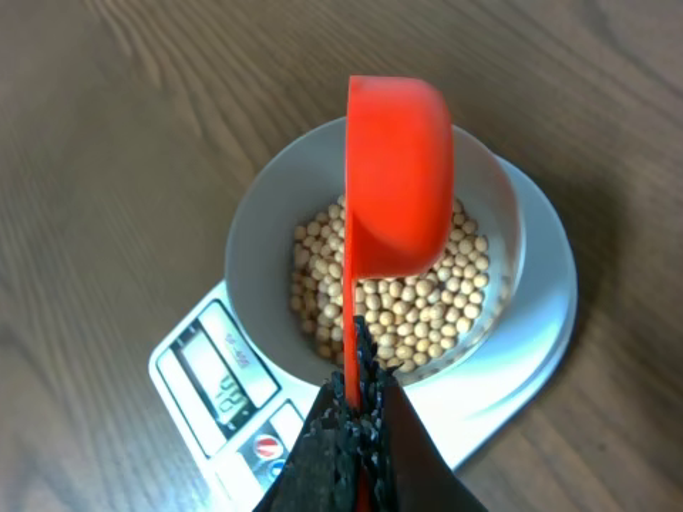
is the camera less than 580 millimetres away from point <431, 76>
Yes or no?
Answer:
Yes.
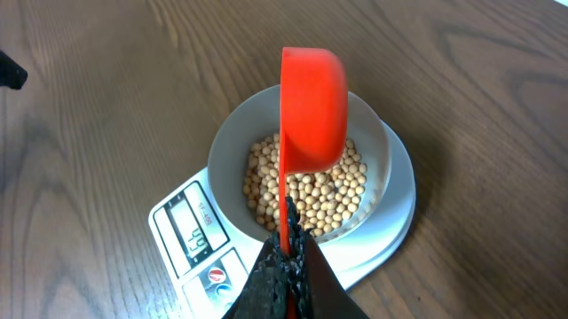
is the camera less than 380 millimetres away from point <449, 148>
Yes or no?
Answer:
Yes.
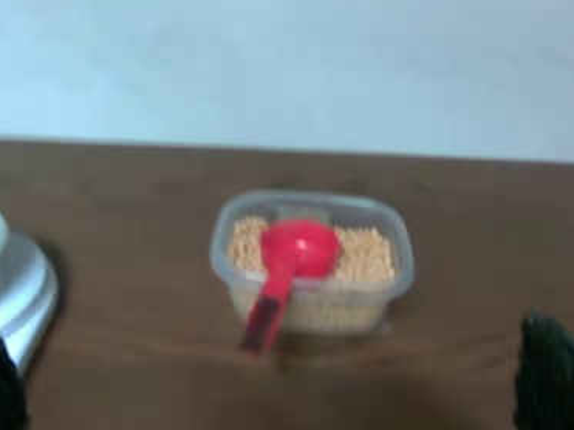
is the camera less than 160 millimetres away from point <237, 384>
Yes or no?
Answer:
No.
